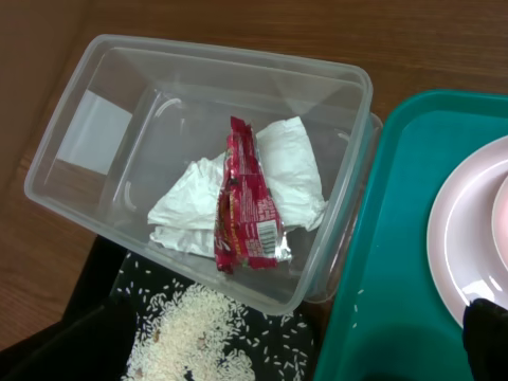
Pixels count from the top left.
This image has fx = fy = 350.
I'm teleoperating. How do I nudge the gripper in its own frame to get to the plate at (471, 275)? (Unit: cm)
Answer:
The fingertips will meet the plate at (471, 275) after a gripper-frame move of 13.7 cm to the right, 11.0 cm down and 14.6 cm forward.
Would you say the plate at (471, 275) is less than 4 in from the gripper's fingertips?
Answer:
nope
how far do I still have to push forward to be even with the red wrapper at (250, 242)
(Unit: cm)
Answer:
17.2 cm.
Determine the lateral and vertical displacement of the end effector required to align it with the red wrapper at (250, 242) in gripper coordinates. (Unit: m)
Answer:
You'd move 0.043 m to the left and 0.095 m down.
